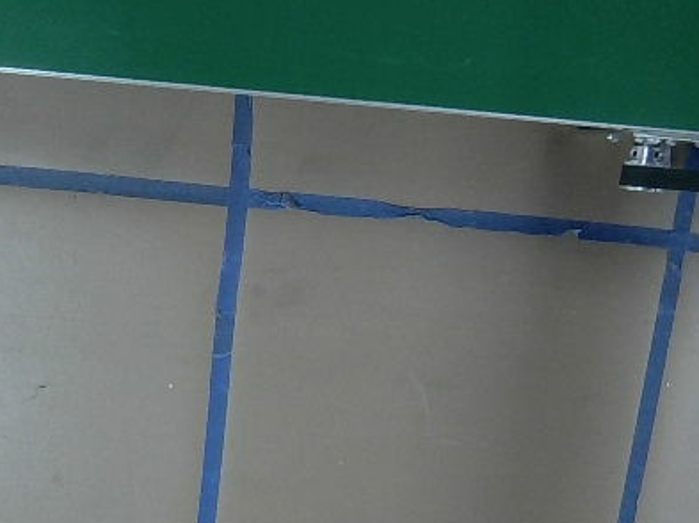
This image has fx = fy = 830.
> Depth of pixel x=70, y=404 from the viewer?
Approx. 0.431 meters
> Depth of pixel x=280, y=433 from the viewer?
Approx. 0.448 meters
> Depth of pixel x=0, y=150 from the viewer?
Approx. 0.407 meters
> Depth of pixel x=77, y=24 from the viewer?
Approx. 0.338 meters
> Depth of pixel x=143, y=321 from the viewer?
Approx. 0.430 meters
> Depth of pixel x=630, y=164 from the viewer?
Approx. 0.413 meters
